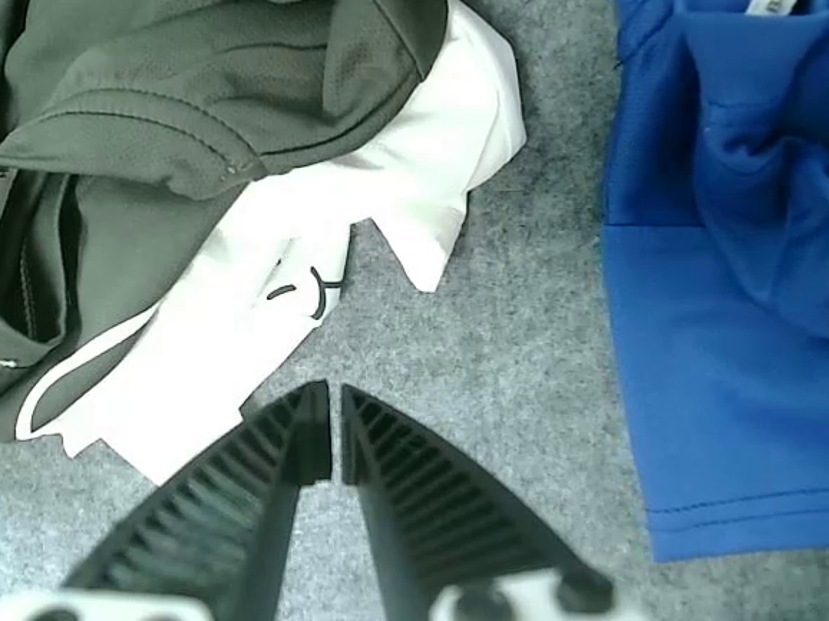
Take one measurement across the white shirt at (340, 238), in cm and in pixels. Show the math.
Real span ≈ 18.1 cm
Endpoints: (115, 451), (516, 73)
Span in the image = √((516 − 115)² + (451 − 73)²) = 551 px
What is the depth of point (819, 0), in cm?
14.7
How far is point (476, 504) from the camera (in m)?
0.096
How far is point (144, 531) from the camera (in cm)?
8.9
